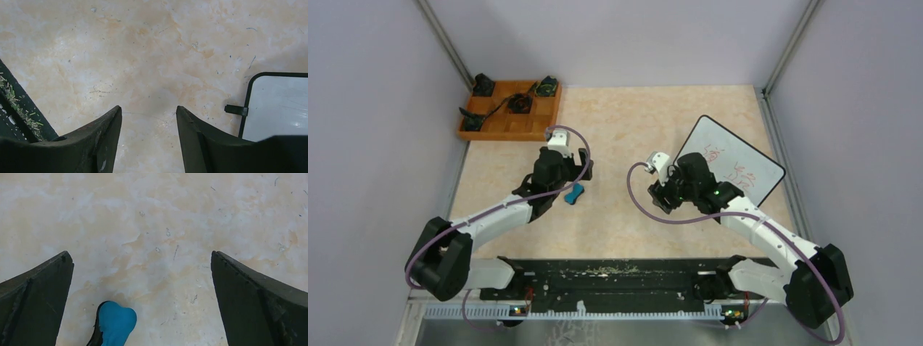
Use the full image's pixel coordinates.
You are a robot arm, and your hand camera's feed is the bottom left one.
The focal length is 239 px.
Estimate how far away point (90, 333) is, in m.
0.24
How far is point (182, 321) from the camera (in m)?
0.26
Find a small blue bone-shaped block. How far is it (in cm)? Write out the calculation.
Location: (112, 328)
Edge pixels: (94, 329), (125, 342)
Size in the image = √((125 − 94)² + (342 − 329)²) = 34 px
True size ≈ 3.1 cm
Depth = focal length × true size / size in the image = 239 × 3.1 / 34 = 21.8 cm
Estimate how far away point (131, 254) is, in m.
0.27
